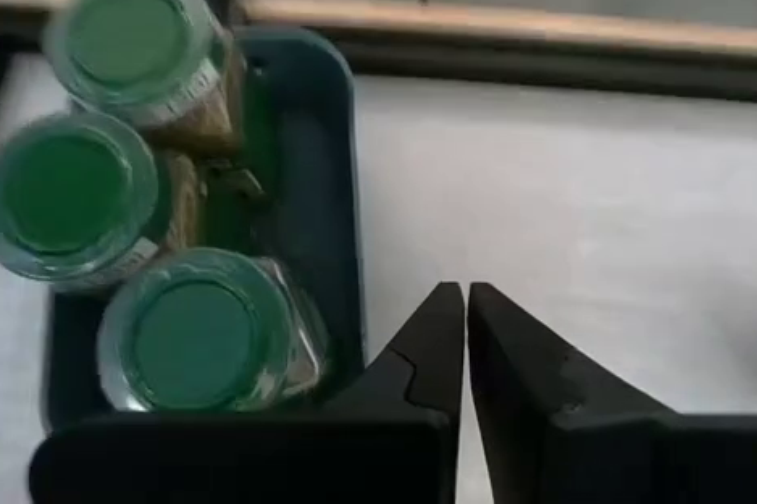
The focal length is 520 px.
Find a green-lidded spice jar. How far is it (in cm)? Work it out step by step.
Position in the image: (87, 199)
Edge pixels: (89, 113), (89, 289)
Size in the image = 289 - 113 = 176 px
Actual size ≈ 4.5 cm
Depth = focal length * actual size / size in the image = 520 * 4.5 / 176 = 13.3 cm
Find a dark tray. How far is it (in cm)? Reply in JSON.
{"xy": [307, 226], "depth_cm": 24.0}
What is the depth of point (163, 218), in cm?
13.3
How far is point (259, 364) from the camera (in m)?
0.123
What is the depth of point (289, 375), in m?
0.132
